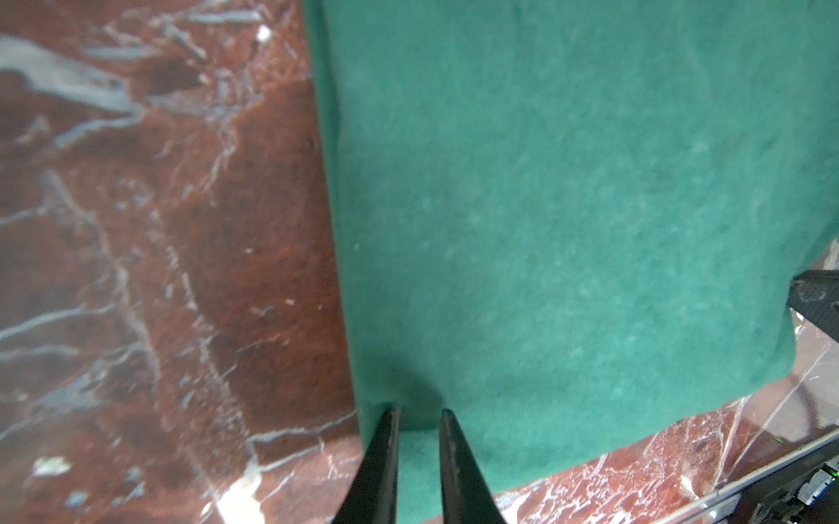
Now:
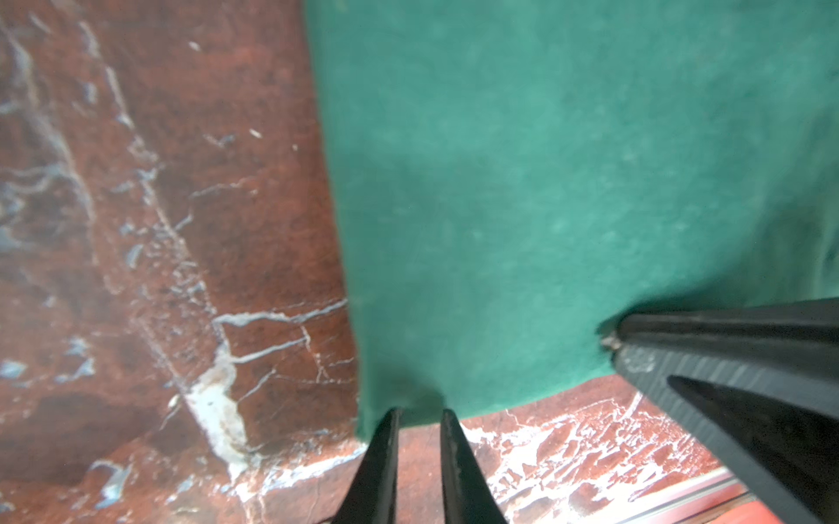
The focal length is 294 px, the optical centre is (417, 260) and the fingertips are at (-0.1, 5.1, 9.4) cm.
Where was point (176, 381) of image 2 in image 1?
[210, 492]
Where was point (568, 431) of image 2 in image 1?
[544, 492]
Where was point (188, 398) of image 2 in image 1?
[218, 505]
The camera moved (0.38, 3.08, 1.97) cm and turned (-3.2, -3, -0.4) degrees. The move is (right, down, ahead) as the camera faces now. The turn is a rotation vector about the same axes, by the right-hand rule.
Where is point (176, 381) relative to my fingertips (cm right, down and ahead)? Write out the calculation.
Same point in image 1: (210, 492)
Lens distortion: small, but non-square pixels can throw off triangulation
Estimated depth ≈ 7.5 cm
Right of the camera ≈ -6.2 cm
Down from the camera ≈ 2.9 cm
Offset = (right, down, depth) − fingertips = (-6.2, 2.9, 7.5) − (-0.1, 5.1, 9.4) = (-6.1, -2.2, -1.9) cm
Would the fingertips close on that exact spot? no
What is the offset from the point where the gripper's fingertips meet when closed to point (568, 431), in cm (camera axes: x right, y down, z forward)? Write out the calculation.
Same point in image 1: (544, 492)
Lens distortion: small, but non-square pixels can throw off triangulation
Estimated depth ≈ 13.2 cm
Right of the camera ≈ 6.8 cm
Down from the camera ≈ 7.2 cm
Offset = (right, down, depth) − fingertips = (6.8, 7.2, 13.2) − (-0.1, 5.1, 9.4) = (6.9, 2.1, 3.8) cm
Would the fingertips close on that exact spot? no
